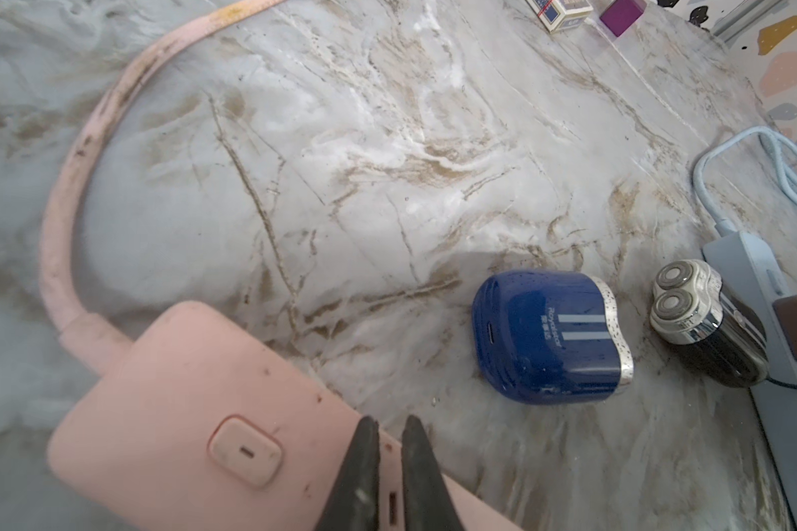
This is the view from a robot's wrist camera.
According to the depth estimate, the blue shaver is 133 mm from the camera.
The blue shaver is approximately 65 mm in width.
